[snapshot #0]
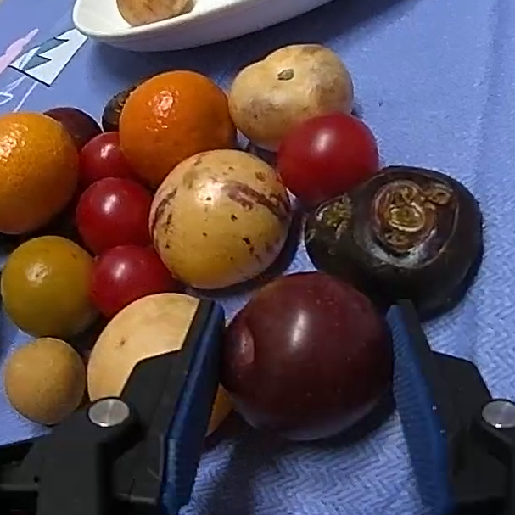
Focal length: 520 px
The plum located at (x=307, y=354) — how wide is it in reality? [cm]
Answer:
3.9
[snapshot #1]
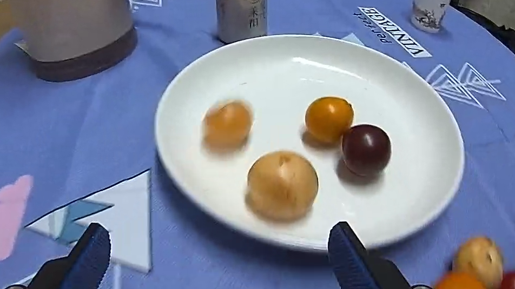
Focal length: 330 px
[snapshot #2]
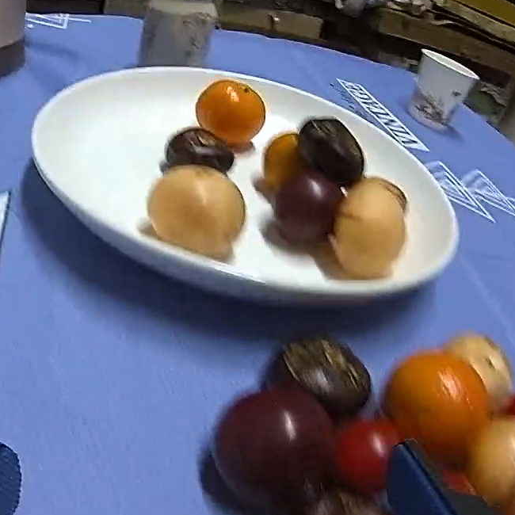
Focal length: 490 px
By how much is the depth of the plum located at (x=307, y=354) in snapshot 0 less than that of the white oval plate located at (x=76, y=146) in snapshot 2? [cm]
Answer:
17.0
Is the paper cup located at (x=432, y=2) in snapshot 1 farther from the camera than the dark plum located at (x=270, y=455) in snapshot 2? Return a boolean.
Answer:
true
